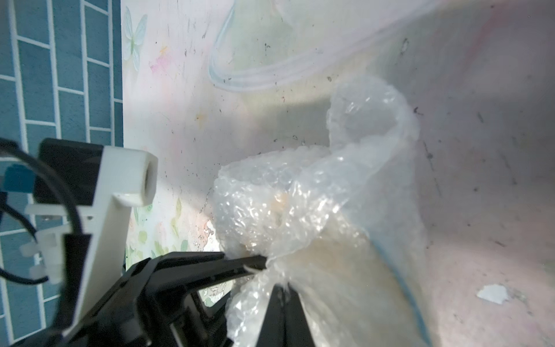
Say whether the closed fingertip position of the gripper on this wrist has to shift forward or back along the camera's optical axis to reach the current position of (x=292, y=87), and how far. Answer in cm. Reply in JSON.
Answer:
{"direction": "forward", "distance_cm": 6.9}

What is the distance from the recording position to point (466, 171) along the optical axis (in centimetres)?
10.5

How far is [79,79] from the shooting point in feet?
1.249

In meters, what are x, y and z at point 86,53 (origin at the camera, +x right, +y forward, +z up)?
(-0.374, 0.380, 0.225)

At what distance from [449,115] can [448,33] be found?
0.136 feet

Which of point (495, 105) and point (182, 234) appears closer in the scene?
point (495, 105)

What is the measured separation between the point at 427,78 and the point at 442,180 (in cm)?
5.6

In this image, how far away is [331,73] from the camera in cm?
14.5

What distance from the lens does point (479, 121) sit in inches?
3.98

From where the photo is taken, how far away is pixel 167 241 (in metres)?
0.323

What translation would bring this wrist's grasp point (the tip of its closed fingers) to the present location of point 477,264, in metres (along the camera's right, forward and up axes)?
(0.108, 0.010, 0.006)

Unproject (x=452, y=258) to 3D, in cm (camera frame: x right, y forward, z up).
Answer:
(10.0, 11.1, -4.3)

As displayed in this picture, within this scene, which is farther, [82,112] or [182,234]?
[82,112]

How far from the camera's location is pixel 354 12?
0.133 meters

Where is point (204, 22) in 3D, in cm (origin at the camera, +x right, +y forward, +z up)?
(-8.6, 22.8, 16.9)

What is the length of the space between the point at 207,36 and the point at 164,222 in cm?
26.8

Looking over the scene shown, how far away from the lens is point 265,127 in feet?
0.607

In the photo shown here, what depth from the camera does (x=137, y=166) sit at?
108mm

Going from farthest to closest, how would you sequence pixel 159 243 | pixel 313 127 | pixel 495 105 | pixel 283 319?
pixel 159 243 > pixel 313 127 > pixel 495 105 > pixel 283 319

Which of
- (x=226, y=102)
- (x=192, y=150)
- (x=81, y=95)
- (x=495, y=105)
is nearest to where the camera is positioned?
(x=495, y=105)

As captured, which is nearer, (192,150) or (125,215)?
(125,215)

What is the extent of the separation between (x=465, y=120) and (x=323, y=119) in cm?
8.1

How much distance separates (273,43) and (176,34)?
178 mm

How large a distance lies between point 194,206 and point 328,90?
0.218 m

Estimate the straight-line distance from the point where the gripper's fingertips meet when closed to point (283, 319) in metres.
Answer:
0.025

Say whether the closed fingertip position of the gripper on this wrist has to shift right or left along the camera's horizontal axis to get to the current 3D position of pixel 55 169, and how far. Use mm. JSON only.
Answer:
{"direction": "left", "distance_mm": 113}

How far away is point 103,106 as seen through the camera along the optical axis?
419 mm
